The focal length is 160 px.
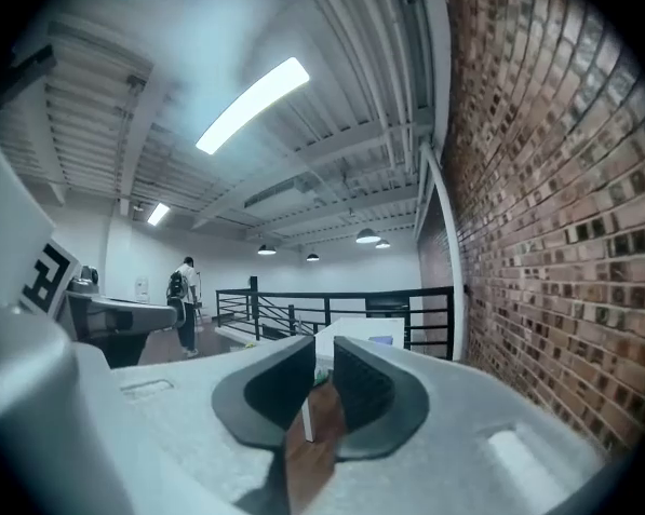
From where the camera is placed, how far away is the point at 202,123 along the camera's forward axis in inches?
52.94

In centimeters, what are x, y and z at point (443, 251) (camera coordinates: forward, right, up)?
(217.3, 185.1, 9.4)

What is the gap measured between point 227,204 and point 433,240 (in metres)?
4.09

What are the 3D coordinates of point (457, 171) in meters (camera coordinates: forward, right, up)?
(1.110, 1.206, 0.770)

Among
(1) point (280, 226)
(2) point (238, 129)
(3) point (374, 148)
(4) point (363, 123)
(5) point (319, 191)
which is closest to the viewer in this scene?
(2) point (238, 129)

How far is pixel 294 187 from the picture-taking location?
8.450ft

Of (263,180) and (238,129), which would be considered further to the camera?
(263,180)

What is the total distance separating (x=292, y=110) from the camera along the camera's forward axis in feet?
4.75

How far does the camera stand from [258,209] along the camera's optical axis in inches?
127.48

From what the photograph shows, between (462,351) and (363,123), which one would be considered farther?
(363,123)

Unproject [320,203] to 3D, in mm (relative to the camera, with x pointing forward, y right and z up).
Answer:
(3889, -54, 1322)

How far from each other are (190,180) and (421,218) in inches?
200.82

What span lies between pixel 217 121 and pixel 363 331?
1970mm

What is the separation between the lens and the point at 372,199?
3435 millimetres

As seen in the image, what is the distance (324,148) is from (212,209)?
2864mm

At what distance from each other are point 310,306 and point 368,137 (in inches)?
236.25

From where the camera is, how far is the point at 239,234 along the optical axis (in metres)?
5.22

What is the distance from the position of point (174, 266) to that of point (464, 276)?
18.848 feet

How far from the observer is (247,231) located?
5.23m

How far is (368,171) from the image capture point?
2.40 meters

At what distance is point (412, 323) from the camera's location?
6201 millimetres

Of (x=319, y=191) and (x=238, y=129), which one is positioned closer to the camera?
(x=238, y=129)

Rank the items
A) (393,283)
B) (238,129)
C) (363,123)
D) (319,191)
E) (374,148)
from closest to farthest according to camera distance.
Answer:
1. (238,129)
2. (363,123)
3. (374,148)
4. (319,191)
5. (393,283)
